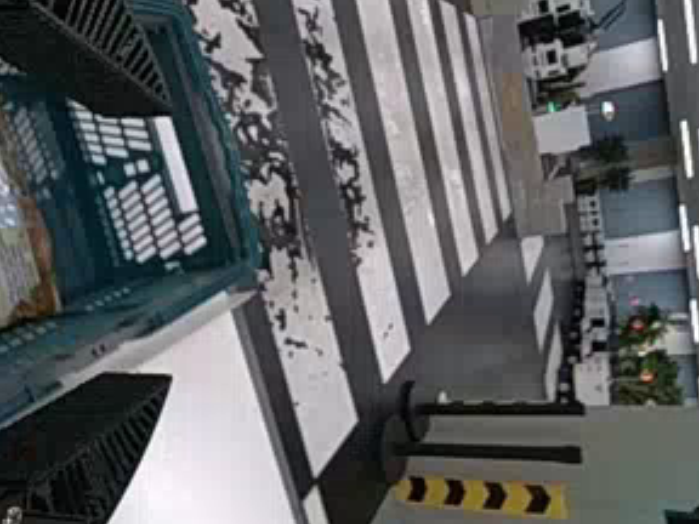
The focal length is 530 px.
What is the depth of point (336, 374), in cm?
223.3
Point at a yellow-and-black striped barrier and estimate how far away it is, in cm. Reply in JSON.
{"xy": [515, 498], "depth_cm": 232.9}
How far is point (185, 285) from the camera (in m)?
0.377
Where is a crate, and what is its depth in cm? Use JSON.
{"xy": [151, 224], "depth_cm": 43.4}
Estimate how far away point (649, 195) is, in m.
12.782
